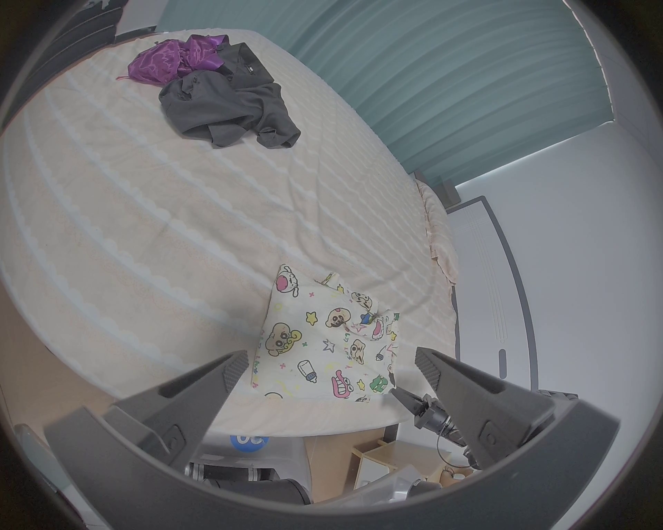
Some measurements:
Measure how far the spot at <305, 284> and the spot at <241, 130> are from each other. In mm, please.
Roughly 315 millimetres.

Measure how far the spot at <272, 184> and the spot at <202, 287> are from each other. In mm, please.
Roughly 233 millimetres.

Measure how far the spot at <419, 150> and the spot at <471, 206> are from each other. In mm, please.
Roughly 657 millimetres.

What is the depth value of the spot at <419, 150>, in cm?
Roughly 129.1 centimetres.

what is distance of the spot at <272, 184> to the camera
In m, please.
Roughly 0.327 metres.

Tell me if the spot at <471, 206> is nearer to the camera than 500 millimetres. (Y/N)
N.

